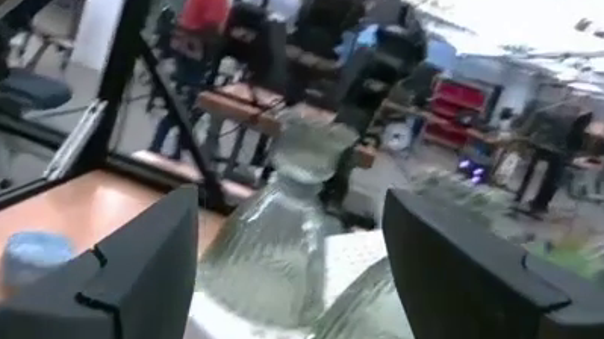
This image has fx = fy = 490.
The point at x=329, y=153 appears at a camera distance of 23.9 centimetres.
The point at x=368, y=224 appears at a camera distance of 82.5 centimetres.
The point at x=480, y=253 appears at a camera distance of 7.7 centimetres.
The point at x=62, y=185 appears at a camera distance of 66.6 centimetres.
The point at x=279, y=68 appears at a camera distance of 49.7 centimetres.
